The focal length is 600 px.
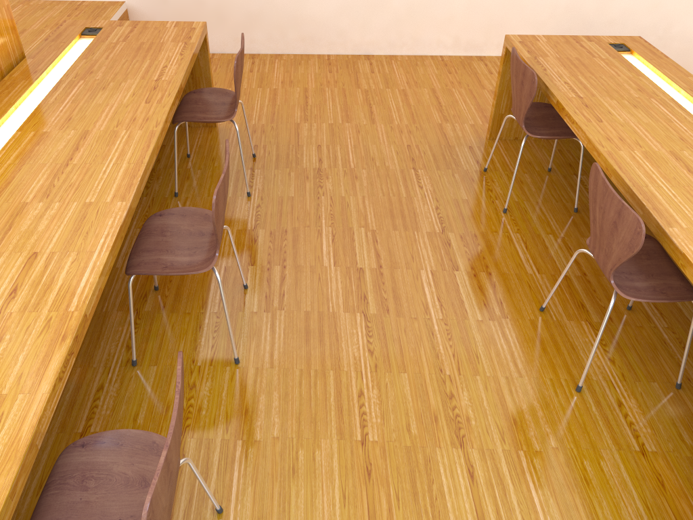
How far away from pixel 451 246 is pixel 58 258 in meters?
1.68

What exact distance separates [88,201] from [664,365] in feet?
6.79

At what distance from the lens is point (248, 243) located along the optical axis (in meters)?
2.71

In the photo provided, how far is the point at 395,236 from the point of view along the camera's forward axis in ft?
9.14

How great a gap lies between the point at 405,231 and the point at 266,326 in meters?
0.87

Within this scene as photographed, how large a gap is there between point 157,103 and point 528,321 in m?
1.72

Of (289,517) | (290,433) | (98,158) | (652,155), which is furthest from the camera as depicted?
(652,155)

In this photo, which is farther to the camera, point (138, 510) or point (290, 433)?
point (290, 433)

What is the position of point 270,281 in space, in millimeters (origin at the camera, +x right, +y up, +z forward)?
(-318, -89, 2507)

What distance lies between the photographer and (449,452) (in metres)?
1.88

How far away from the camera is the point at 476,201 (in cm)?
305

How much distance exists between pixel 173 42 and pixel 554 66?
1.88 m

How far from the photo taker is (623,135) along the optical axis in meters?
2.32

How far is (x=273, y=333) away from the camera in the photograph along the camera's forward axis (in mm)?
2269

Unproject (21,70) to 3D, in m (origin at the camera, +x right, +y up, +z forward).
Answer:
(-1.44, 0.84, 2.66)

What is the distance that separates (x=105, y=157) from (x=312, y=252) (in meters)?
0.96

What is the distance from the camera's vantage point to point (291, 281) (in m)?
2.51

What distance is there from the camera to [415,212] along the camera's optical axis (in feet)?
9.68

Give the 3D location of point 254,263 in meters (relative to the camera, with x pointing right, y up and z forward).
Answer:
(-0.40, -0.01, 2.60)

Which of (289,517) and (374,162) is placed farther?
(374,162)

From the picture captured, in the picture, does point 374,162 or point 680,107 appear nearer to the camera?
point 680,107

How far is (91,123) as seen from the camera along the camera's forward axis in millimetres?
2270

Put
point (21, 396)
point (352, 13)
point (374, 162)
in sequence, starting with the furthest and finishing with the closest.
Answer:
point (352, 13)
point (374, 162)
point (21, 396)
